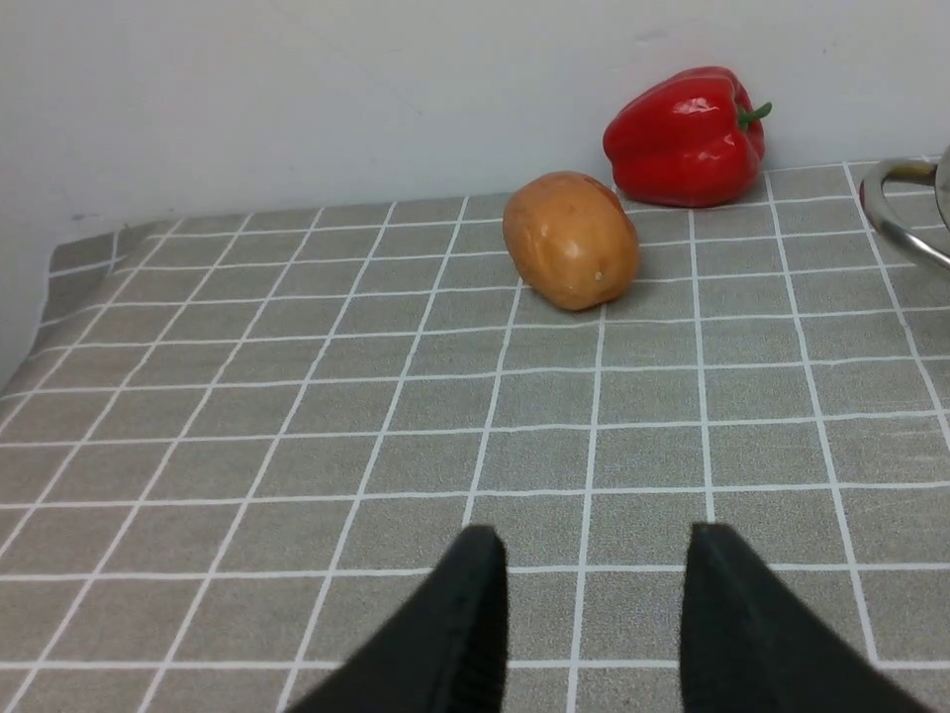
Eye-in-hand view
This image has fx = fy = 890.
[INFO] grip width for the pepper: 8.7 centimetres
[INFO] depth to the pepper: 48.1 centimetres
